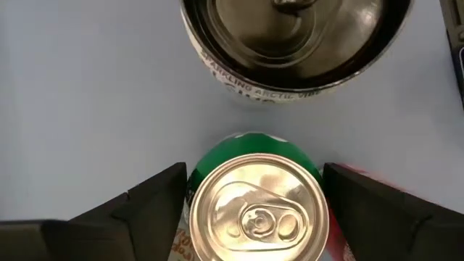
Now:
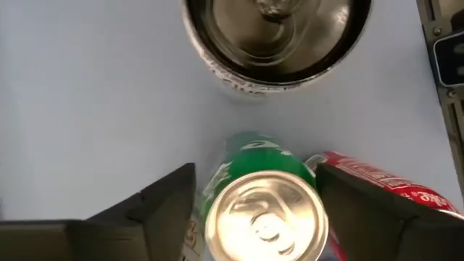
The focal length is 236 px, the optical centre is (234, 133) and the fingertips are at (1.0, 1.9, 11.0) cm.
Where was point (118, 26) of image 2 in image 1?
[117, 26]
